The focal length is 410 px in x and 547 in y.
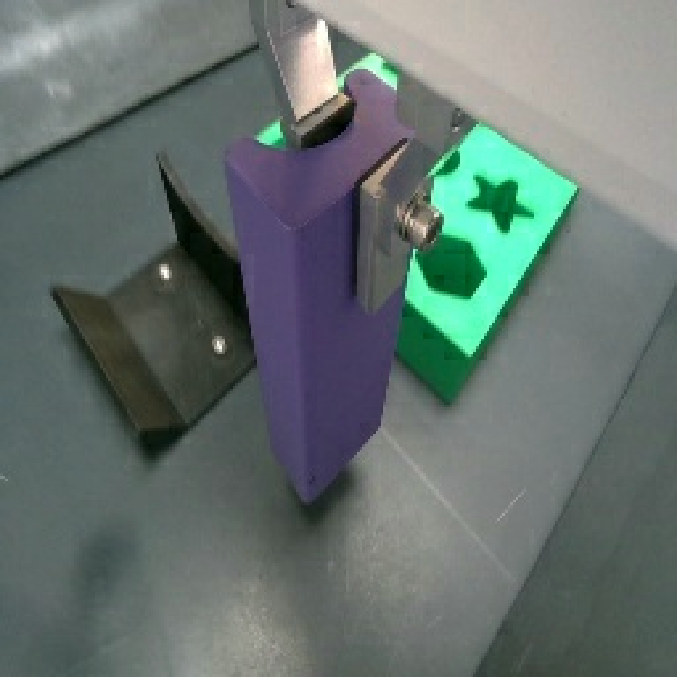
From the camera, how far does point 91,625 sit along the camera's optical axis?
233 mm

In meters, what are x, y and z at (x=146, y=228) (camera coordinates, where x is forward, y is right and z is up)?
(0.374, -0.168, 0.075)

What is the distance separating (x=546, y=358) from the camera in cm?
33.2

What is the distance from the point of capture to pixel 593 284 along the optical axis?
1.216ft

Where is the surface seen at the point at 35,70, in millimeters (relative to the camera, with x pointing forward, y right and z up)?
(402, -290, 198)

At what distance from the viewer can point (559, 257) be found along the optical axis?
0.38 meters

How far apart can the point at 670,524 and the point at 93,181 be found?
0.49 meters

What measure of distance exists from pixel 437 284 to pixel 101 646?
299 millimetres

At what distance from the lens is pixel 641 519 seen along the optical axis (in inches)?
9.29

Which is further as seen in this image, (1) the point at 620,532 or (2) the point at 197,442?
(2) the point at 197,442

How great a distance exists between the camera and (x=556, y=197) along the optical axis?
1.132ft

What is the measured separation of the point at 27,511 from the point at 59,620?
0.06m

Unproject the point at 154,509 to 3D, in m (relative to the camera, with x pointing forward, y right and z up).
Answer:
(0.264, -0.113, -0.082)

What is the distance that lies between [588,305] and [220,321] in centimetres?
31.4

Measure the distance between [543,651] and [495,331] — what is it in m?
0.18

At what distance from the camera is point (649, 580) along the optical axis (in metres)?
0.21

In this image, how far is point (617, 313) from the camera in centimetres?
35.6

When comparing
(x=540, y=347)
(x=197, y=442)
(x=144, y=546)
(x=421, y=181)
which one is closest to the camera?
(x=421, y=181)

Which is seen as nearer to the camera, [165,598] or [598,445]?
[165,598]

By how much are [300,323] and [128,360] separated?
0.636 ft

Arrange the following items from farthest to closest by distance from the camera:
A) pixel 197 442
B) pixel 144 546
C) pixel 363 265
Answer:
pixel 197 442
pixel 144 546
pixel 363 265

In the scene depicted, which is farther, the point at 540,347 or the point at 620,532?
the point at 540,347

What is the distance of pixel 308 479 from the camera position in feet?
0.77
